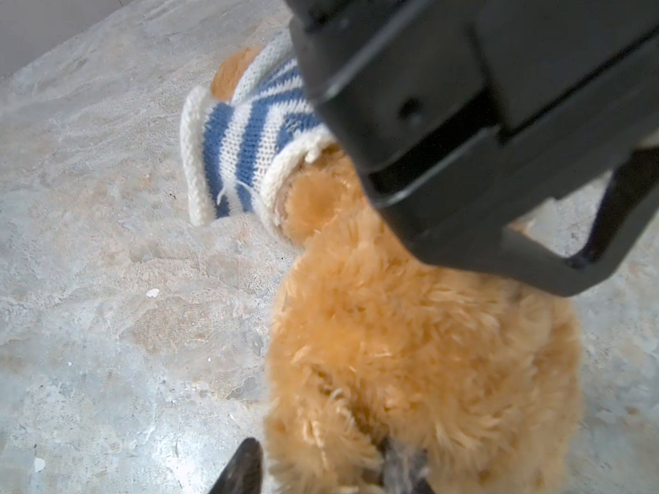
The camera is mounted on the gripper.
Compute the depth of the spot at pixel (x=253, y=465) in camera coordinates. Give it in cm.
I'd say 7.7 cm.
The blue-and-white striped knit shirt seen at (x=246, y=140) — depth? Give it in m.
The depth is 0.106 m.
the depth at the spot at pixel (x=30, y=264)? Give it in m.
Depth: 0.245 m.
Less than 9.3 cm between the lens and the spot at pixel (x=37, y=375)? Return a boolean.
False
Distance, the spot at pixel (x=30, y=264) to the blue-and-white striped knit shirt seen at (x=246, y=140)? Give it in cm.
I get 26.1 cm.
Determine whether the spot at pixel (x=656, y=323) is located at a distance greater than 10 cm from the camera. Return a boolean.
True
